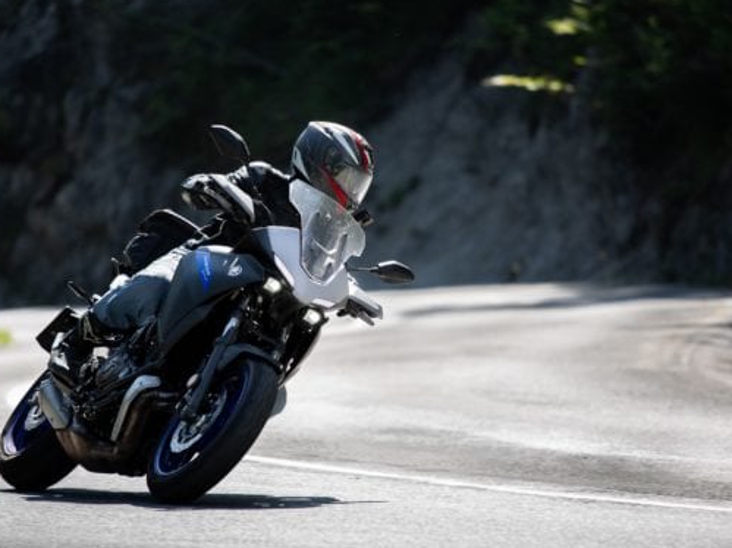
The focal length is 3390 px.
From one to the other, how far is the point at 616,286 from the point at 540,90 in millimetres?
15085

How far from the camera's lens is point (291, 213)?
1576 centimetres

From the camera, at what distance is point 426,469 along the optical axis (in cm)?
1827

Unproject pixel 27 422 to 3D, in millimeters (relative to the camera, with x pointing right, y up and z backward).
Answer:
(-1710, -752, -17118)

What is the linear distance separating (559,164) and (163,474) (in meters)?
63.7

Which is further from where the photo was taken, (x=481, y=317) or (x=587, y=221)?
(x=587, y=221)

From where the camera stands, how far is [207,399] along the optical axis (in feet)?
47.5

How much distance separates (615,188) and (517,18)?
16.6 ft

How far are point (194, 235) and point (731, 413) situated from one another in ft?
26.4

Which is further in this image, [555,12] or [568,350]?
[555,12]

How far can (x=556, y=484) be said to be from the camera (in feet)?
55.2

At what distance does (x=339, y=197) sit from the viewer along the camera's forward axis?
1556 centimetres

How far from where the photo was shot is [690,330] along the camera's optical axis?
38794 millimetres

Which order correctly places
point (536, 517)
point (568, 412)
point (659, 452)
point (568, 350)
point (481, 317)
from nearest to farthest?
point (536, 517) → point (659, 452) → point (568, 412) → point (568, 350) → point (481, 317)

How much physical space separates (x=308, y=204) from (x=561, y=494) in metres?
1.81

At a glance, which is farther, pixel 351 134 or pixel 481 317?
pixel 481 317

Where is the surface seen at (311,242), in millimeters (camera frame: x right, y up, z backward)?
(-243, 141, -15195)

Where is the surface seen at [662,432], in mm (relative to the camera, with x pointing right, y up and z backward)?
(1913, -1028, -21912)

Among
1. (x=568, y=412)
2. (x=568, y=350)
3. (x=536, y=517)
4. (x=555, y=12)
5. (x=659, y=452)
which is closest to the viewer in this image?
(x=536, y=517)

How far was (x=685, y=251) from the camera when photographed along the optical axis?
67962 mm

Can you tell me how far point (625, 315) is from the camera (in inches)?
1784

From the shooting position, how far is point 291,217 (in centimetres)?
1573

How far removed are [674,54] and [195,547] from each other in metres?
51.8
